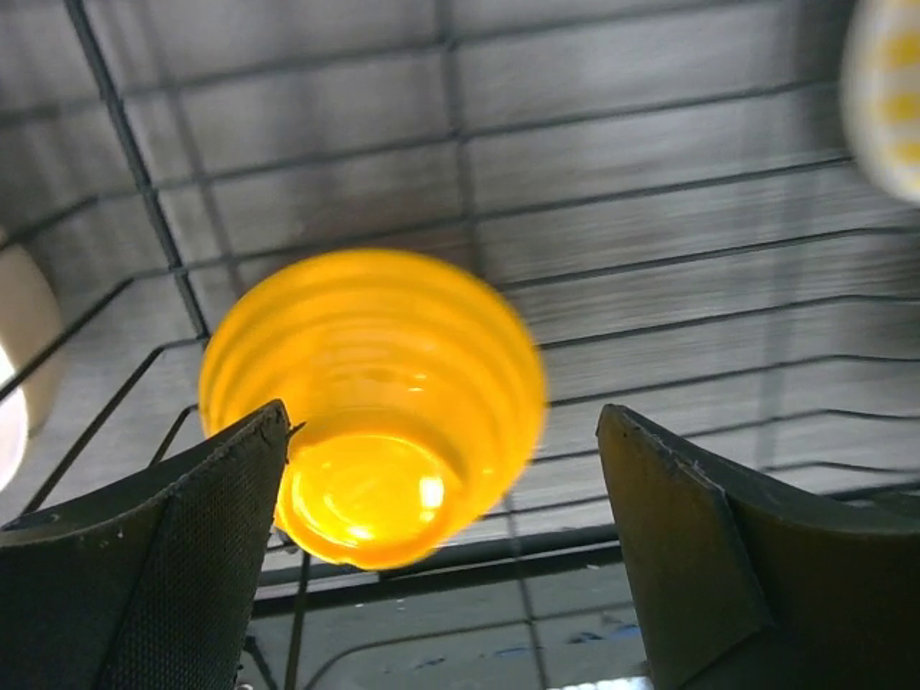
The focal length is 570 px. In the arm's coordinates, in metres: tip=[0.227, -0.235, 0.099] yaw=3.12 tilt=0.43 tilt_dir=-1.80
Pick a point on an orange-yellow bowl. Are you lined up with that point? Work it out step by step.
Orange-yellow bowl: at (407, 370)
Going straight down, the gripper lands at: (444, 388)
Error right in the image ≈ -0.010 m
Error up in the image ≈ 0.005 m
Image right, in the arm's axes = (cos(yaw), sin(yaw)) = (cos(3.12), sin(3.12)) = (-1.000, 0.022)
Image up, in the arm's axes = (-sin(yaw), cos(yaw)) = (-0.022, -1.000)
Move = error right · image right + error up · image up = -0.010 · (-1.000, 0.022) + 0.005 · (-0.022, -1.000) = (0.010, -0.005) m
New position = tip + move = (0.227, -0.235) + (0.010, -0.005) = (0.237, -0.240) m
Distance to move = √(0.010² + (-0.005)²) = 0.011 m
Lined up (within 0.02 m)? 0.011 < 0.02, so yes
